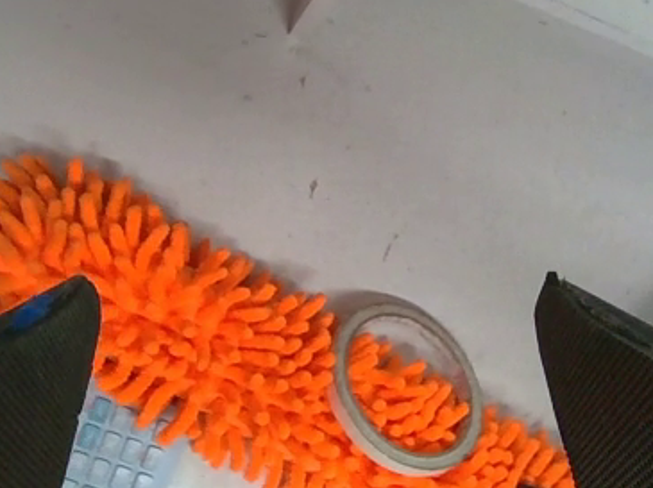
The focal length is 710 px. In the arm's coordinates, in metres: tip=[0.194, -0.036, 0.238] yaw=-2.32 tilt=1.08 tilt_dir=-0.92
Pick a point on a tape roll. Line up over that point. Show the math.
Tape roll: at (414, 463)
Where the gripper would land: (191, 316)
Error right in the picture: about 0.105 m
Error up in the picture: about -0.069 m
Picture right, in the arm's axes = (cos(yaw), sin(yaw)) = (cos(-2.32), sin(-2.32)) = (-0.681, -0.732)
Picture up, in the arm's axes = (-sin(yaw), cos(yaw)) = (0.732, -0.681)
Move = error right * picture right + error up * picture up = 0.105 * (-0.681, -0.732) + (-0.069) * (0.732, -0.681) = (-0.122, -0.030) m
New position = tip + move = (0.194, -0.036) + (-0.122, -0.030) = (0.072, -0.066) m
Length of the move = sqrt((-0.122)^2 + (-0.030)^2) = 0.126 m
Lined up to begin with (within 0.02 m)? 0.126 >= 0.02, so no
